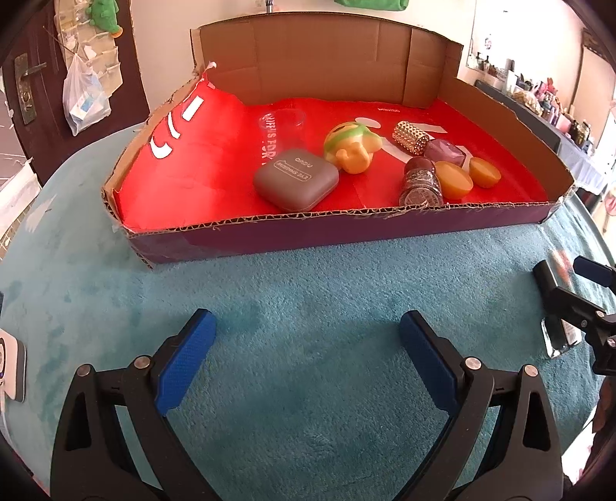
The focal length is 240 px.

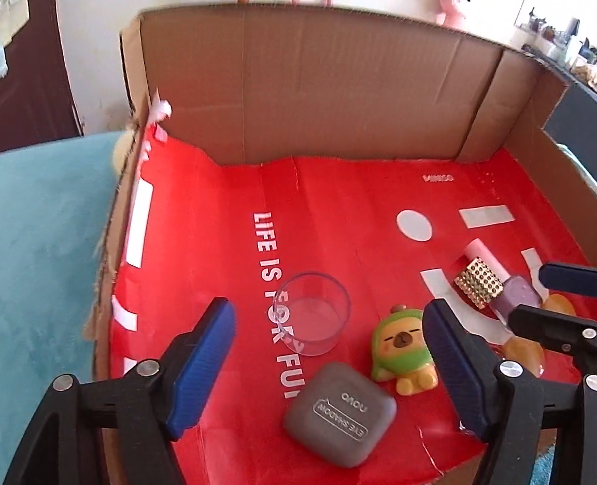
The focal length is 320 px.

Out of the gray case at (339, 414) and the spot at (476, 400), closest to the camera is the spot at (476, 400).
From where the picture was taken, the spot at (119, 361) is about 11.9 cm away.
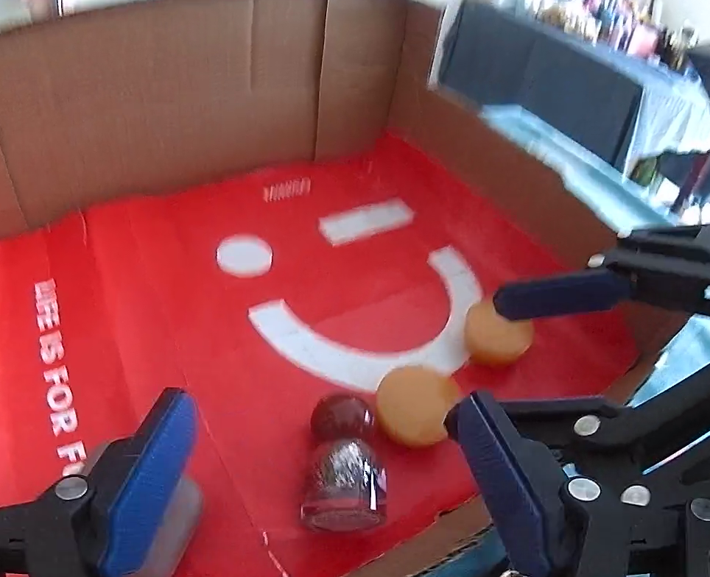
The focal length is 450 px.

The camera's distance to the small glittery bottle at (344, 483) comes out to 14.9 cm.
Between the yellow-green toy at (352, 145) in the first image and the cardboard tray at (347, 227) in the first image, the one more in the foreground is the cardboard tray.
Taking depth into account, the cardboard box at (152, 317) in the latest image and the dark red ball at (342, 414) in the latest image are 10.9 cm apart.
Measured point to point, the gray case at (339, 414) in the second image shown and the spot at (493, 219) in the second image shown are 22.9 cm apart.
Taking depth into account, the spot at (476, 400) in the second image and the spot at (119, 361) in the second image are 13.5 cm apart.
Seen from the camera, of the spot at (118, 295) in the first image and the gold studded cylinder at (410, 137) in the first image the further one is the gold studded cylinder at (410, 137) in the first image.
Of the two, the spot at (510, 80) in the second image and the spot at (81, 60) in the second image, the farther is the spot at (81, 60) in the second image.
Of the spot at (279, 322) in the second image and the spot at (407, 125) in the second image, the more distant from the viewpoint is the spot at (407, 125) in the second image.
